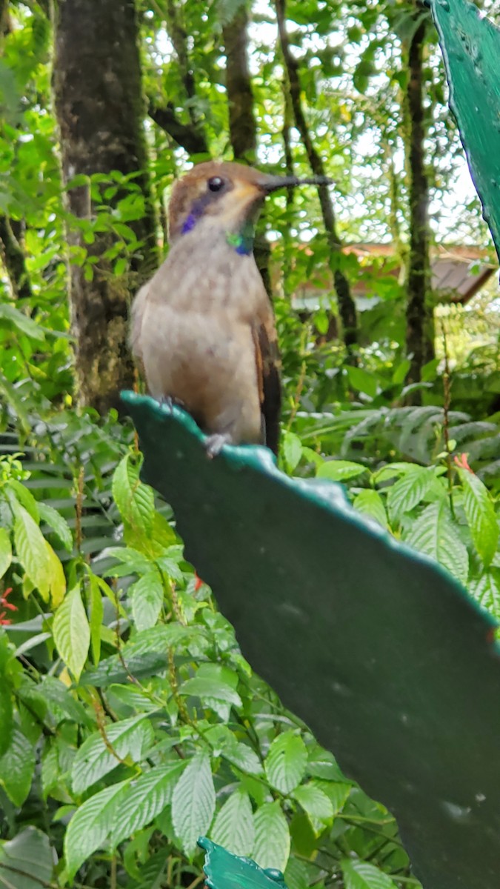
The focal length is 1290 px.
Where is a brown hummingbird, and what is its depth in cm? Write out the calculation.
Pixel: (213, 310)
Edges: (211, 161), (213, 454)
Size in pixels = √((213 - 211)² + (454 - 161)²) = 293 px
Physical size ≈ 6.8 cm
Depth = focal length × physical size / size in pixels = 1290 × 6.8 / 293 = 29.9 cm
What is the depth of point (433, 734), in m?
0.240
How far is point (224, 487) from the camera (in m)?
0.256
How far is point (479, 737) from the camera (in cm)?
23.7
